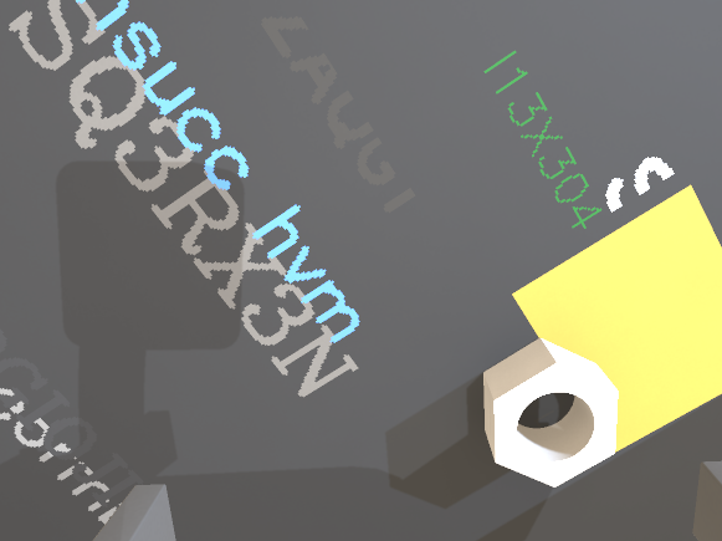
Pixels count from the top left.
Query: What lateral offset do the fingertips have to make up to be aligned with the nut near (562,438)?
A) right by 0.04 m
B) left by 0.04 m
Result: A)
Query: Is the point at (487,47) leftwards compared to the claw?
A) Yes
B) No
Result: B)
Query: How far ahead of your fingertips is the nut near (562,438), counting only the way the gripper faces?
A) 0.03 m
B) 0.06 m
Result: B)
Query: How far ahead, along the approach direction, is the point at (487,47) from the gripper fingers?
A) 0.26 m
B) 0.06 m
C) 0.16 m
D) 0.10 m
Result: B)
